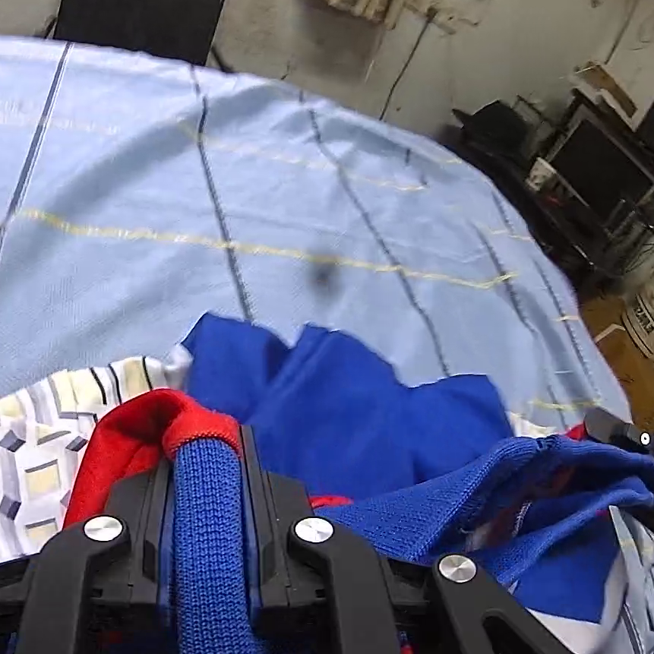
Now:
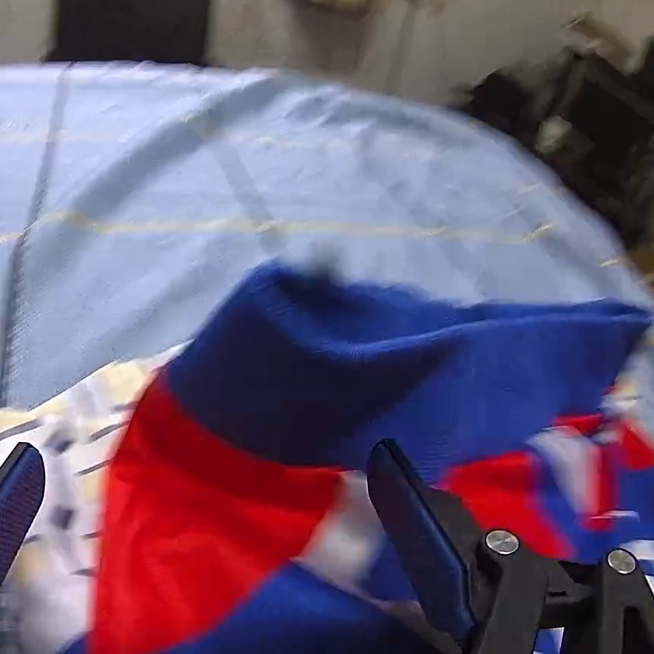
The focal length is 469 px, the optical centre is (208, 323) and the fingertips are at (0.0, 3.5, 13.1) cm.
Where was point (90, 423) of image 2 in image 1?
[40, 427]
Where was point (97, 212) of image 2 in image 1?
[74, 210]
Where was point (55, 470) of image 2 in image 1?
[6, 466]
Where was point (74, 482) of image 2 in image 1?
[21, 478]
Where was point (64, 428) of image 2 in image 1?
[17, 429]
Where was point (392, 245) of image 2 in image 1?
[352, 277]
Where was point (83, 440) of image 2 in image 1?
[33, 442]
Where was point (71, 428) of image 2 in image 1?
[23, 430]
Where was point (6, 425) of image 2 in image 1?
out of view
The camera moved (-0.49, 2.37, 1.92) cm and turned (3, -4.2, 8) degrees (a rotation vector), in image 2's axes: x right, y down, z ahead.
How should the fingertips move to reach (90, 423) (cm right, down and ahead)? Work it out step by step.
Match in image 1: (40, 427)
Lens distortion: too large to triangulate
Estimated depth ≈ 16.8 cm
Right of the camera ≈ -4.4 cm
Down from the camera ≈ 3.7 cm
From the fingertips = (right, down, depth) − fingertips = (-4.4, 3.7, 16.8) − (0.0, 3.5, 13.1) = (-4.4, 0.2, 3.7) cm
Between the fingers? no
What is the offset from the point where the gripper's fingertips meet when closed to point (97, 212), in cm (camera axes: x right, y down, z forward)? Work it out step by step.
Match in image 1: (74, 210)
Lens distortion: small
With the camera's turn undone = (74, 210) rotated by (-3, 4.2, -8) degrees = (99, 254)
Shift in y = 254 − 212 = 42 px
Pixels from centre = 254 − 323 = -69 px
Depth = (focal length × move down − pixels from centre × move ahead) ÷ shift = (469 × 2.37 − (-69) × 1.92) ÷ 42 = (1111.53 − (-132.48)) ÷ 42 = 1244.01 ÷ 42 = 29.6 cm
Right of the camera ≈ -7.2 cm
Down from the camera ≈ -7.3 cm
From the fingertips = (right, down, depth) − fingertips = (-7.2, -7.3, 29.6) − (0.0, 3.5, 13.1) = (-7.2, -10.8, 16.5) cm
Between the fingers? no
